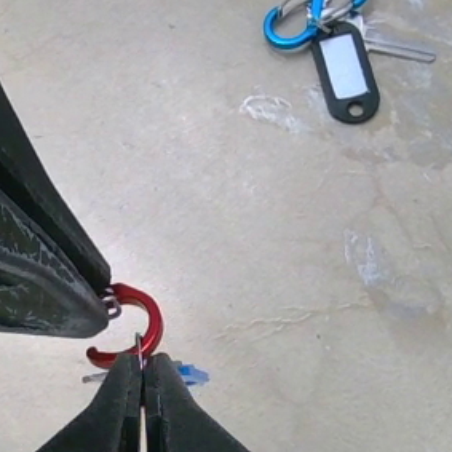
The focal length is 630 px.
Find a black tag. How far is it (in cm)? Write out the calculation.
Location: (340, 55)
Edge pixels: (321, 81), (370, 66)
Apparent span = √((370 − 321)² + (81 − 66)²) = 51 px
True span ≈ 2.2 cm
Depth = focal length × true span ÷ apparent span = 630 × 2.2 ÷ 51 = 27.2 cm
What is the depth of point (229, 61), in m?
0.28
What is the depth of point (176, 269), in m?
0.27
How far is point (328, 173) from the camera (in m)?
0.27
